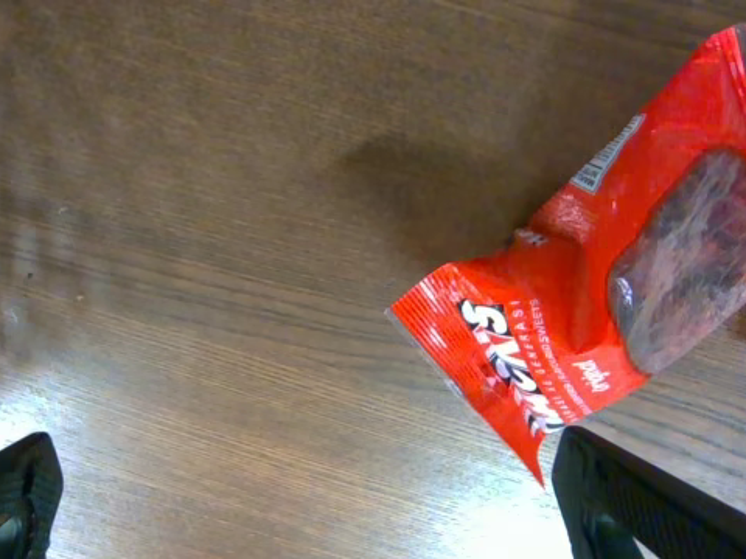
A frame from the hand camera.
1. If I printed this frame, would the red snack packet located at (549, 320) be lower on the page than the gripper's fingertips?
No.
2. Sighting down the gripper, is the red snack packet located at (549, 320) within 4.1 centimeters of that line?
No
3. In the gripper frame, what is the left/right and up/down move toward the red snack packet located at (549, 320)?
Shift 9 centimeters to the right and 2 centimeters down.
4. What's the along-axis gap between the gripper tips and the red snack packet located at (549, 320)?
I'd say 9 centimeters.
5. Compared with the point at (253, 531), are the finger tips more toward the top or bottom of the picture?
The finger tips are nearer the top of the picture than the point at (253, 531).
